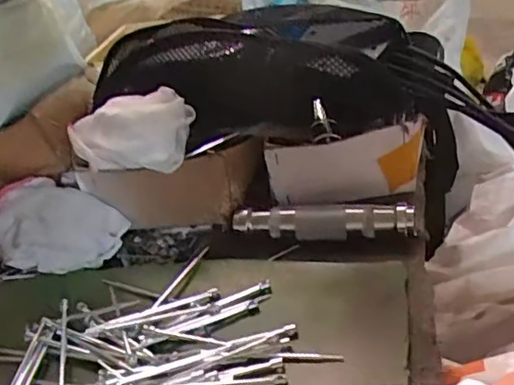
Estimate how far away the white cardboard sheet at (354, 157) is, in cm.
49.1
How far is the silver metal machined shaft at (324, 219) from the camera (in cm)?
46.1
